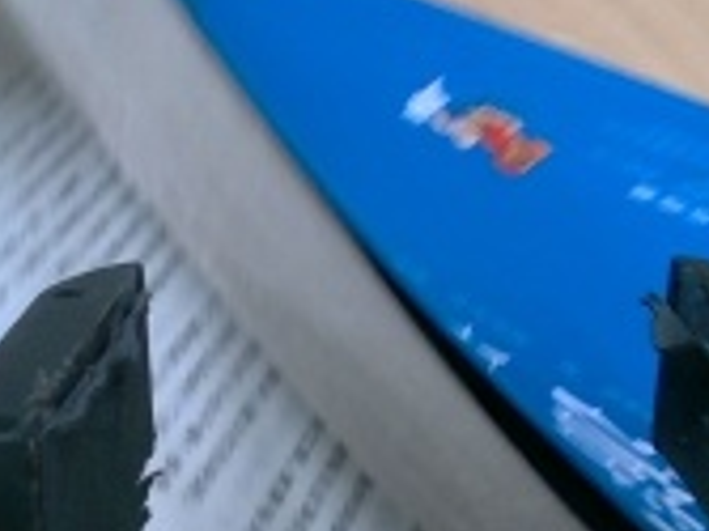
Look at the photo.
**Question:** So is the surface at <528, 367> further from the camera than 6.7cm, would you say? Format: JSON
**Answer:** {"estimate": true}

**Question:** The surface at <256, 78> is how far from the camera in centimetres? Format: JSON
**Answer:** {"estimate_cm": 21.0}

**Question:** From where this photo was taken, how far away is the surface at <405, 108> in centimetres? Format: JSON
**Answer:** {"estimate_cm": 21.0}

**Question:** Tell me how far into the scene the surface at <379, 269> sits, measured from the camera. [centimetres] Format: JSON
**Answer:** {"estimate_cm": 18.1}

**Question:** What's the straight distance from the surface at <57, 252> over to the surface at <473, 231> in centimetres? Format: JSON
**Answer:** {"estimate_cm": 9.7}

